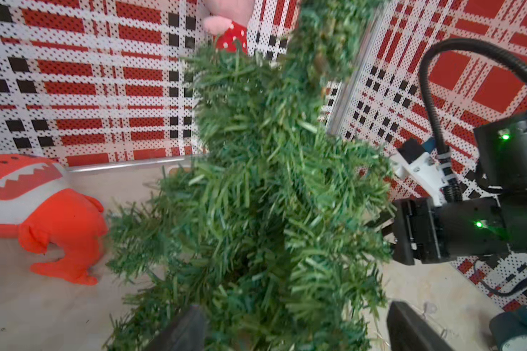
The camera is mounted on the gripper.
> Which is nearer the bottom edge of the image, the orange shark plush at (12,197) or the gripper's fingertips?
the gripper's fingertips
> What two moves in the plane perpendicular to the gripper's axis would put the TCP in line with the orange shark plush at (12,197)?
left: 35.3 cm and down: 6.6 cm
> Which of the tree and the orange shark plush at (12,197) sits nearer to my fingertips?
the tree
